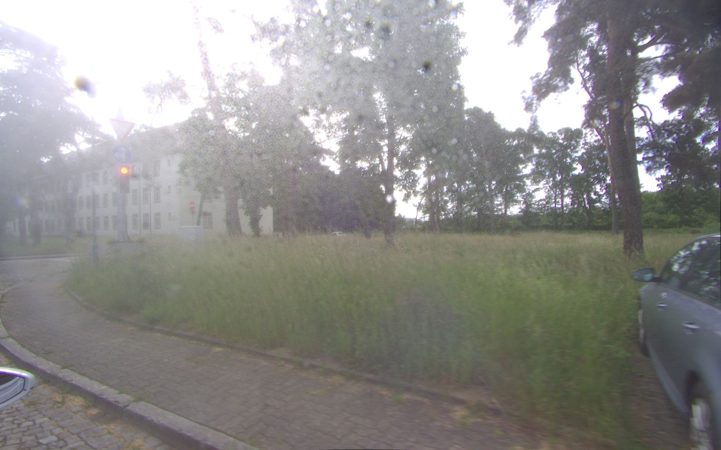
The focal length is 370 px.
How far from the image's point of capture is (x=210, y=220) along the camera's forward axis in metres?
56.0

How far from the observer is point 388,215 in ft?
66.7

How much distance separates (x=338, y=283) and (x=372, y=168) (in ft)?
49.9

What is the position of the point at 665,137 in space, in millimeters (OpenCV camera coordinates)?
(7811, -2336, 9440)

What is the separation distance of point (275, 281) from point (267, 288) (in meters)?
0.15

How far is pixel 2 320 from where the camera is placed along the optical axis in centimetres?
623

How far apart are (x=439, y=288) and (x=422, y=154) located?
51.1ft

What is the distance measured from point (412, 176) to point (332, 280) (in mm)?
16974

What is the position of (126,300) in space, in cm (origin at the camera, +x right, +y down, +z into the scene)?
(-394, 110, 619)

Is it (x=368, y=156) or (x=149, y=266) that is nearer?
(x=149, y=266)

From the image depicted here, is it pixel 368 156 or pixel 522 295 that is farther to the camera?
pixel 368 156

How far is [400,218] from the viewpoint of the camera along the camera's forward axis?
22.8 metres

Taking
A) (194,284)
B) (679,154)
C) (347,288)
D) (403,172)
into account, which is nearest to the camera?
(347,288)

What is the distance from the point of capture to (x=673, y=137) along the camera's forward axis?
950 cm

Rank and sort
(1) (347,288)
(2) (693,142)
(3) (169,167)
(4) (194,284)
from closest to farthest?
1. (1) (347,288)
2. (4) (194,284)
3. (2) (693,142)
4. (3) (169,167)

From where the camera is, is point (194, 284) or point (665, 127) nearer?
point (194, 284)

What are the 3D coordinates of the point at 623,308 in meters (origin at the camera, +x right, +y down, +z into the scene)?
(3.66, 1.03, 5.14)

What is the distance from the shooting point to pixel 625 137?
33.8ft

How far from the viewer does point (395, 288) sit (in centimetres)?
484

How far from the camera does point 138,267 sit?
6.95 m

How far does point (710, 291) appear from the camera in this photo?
2.67m

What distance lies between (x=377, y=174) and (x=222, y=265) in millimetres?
14926

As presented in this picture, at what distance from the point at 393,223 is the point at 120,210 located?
176 feet
